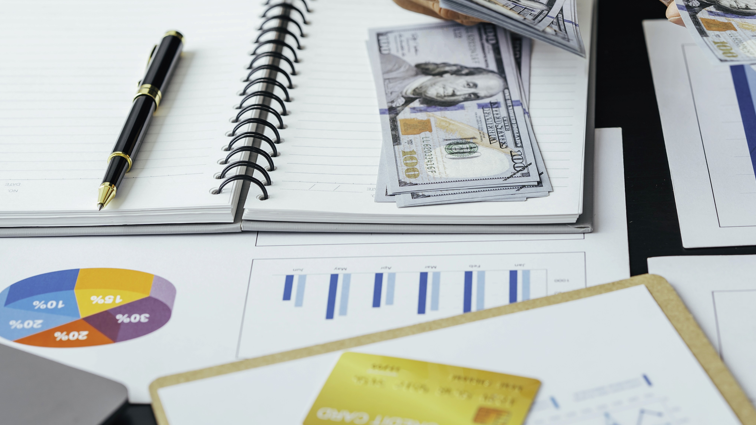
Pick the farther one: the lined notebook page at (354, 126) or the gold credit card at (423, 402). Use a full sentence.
Given the lined notebook page at (354, 126) and the gold credit card at (423, 402), the farther one from the lens is the lined notebook page.
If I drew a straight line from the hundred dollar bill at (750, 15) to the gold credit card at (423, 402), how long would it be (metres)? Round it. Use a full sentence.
The real-world distance between the hundred dollar bill at (750, 15) and the gold credit card at (423, 402) is approximately 0.25 m.
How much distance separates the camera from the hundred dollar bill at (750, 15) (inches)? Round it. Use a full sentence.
The hundred dollar bill at (750, 15) lies at roughly 20 in from the camera.
